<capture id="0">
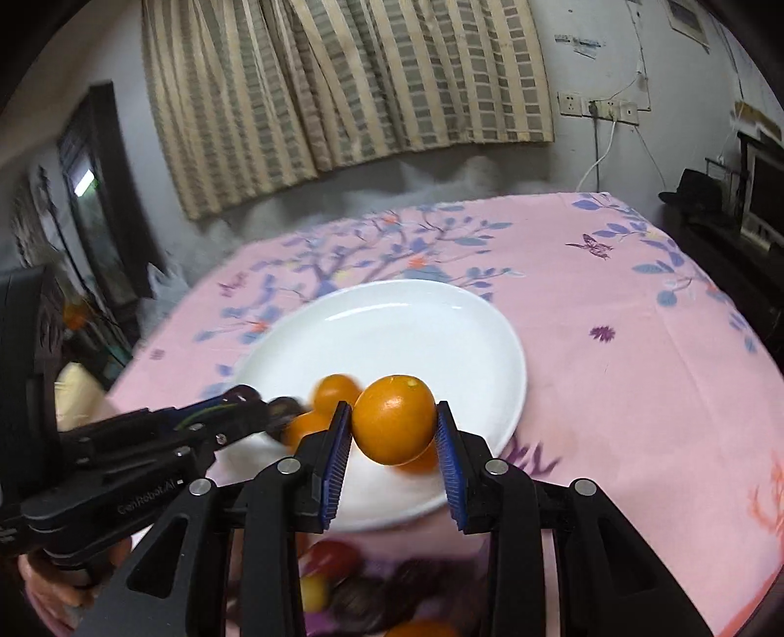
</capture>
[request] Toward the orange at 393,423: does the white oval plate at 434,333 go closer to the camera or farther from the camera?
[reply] Closer.
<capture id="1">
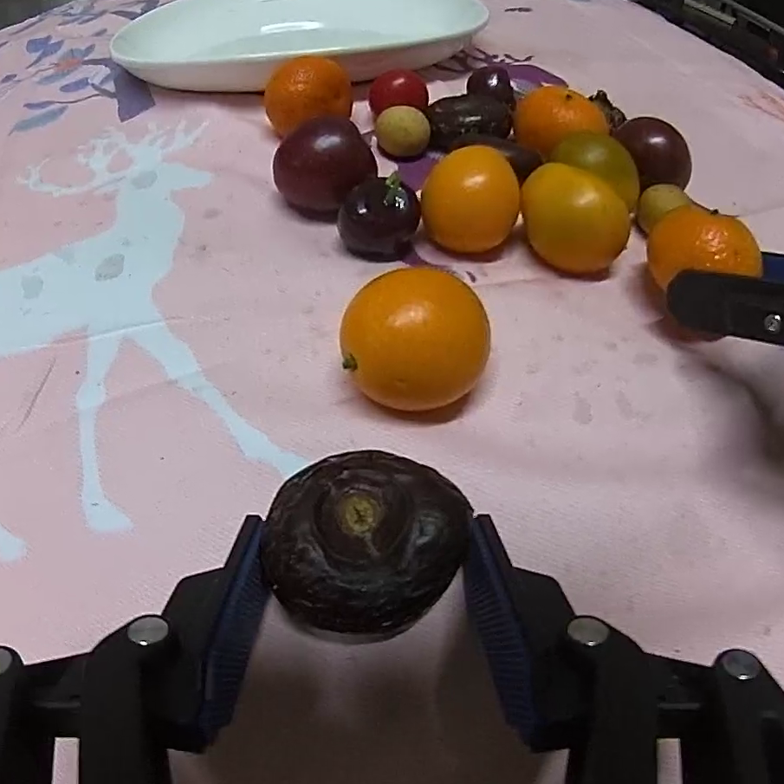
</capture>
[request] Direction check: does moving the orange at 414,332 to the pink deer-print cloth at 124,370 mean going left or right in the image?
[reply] Left.
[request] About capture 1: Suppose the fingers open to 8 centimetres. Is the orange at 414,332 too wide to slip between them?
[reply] No.
